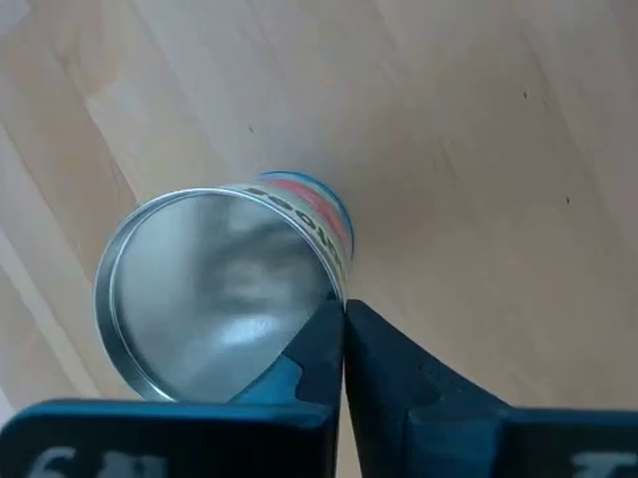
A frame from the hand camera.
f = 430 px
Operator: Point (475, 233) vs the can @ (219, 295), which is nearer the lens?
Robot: the can @ (219, 295)
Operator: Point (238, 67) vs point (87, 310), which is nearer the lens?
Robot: point (238, 67)
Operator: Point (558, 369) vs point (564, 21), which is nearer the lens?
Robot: point (564, 21)
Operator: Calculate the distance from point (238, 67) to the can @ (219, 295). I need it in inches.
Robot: 4.5 inches
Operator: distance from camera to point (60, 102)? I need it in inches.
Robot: 8.1 inches
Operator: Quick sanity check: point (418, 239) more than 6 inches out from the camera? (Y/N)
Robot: Y
